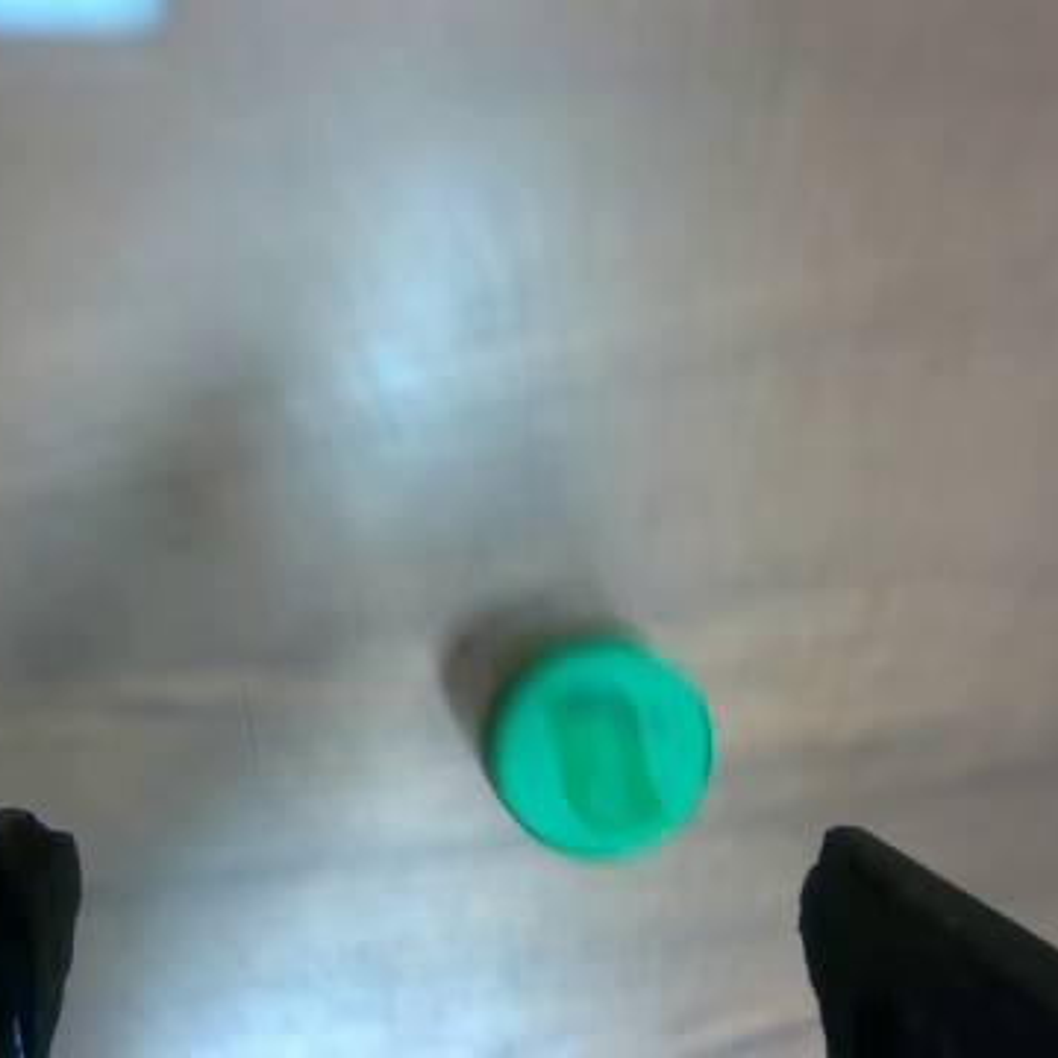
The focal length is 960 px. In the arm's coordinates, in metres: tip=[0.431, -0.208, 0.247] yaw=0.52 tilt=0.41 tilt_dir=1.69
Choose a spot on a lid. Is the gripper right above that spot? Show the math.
Lid: at (598, 739)
Spot straight below the gripper: (307, 572)
Error right in the image: about 0.080 m
Error up in the image: about -0.039 m
Image right, in the arm's axes = (cos(yaw), sin(yaw)) = (cos(0.52), sin(0.52)) = (0.868, 0.497)
Image up, in the arm's axes = (-sin(yaw), cos(yaw)) = (-0.497, 0.868)
Move = error right * image right + error up * image up = 0.080 * (0.868, 0.497) + (-0.039) * (-0.497, 0.868) = (0.089, 0.006) m
Goal = tip + move = (0.431, -0.208) + (0.089, 0.006) = (0.520, -0.202) m
Length of the move = sqrt(0.089^2 + 0.006^2) = 0.089 m
Lined up (within 0.02 m)? 0.089 >= 0.02, so no
